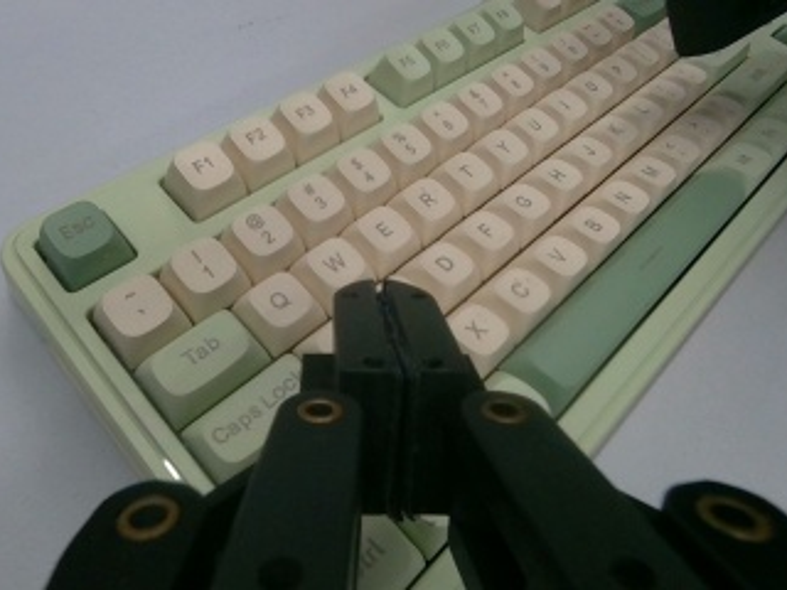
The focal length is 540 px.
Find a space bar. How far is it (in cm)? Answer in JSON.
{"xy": [566, 350], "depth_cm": 13.6}
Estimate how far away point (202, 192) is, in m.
0.15
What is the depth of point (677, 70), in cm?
21.3
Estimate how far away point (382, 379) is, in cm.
7.2
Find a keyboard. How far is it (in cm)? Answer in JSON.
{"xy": [542, 168], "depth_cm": 17.2}
